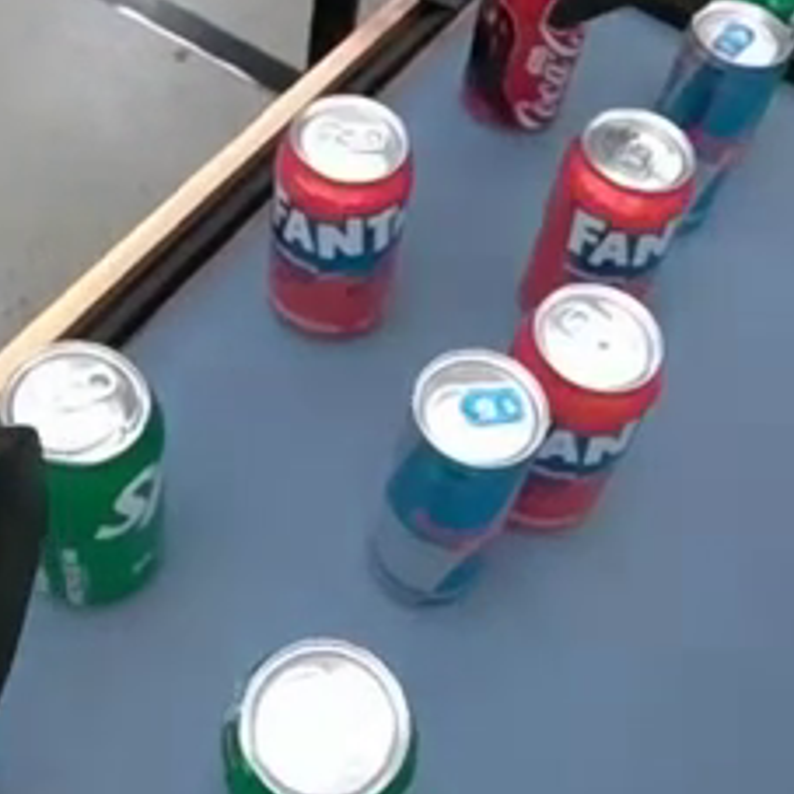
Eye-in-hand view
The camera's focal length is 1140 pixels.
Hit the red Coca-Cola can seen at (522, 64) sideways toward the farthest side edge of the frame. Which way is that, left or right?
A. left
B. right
A. left

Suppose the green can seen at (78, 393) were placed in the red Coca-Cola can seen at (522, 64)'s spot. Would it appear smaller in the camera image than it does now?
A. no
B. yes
B. yes

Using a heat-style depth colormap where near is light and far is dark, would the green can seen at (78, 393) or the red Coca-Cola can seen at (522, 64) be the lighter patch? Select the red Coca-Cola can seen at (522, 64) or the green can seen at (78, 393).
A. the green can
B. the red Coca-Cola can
A. the green can

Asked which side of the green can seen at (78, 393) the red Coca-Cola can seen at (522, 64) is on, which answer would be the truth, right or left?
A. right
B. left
A. right

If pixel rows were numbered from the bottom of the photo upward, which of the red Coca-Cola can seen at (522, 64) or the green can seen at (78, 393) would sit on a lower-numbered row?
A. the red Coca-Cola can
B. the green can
B. the green can

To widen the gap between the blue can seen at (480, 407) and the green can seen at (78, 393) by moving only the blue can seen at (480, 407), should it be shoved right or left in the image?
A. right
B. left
A. right

